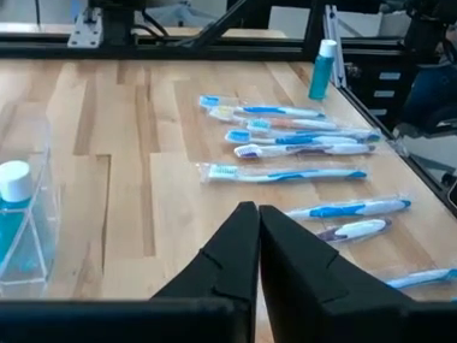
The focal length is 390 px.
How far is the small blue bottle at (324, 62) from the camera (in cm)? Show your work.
Real span: about 9.3 cm
Endpoints: (316, 99), (329, 40)
Span in pixels = sqrt((329 - 316)^2 + (99 - 40)^2) = 60 px
Distance = focal length * real span / span in pixels = 390 * 9.3 / 60 = 60.5 cm
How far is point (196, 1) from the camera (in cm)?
332.4
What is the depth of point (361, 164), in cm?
49.1
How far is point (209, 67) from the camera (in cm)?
68.6
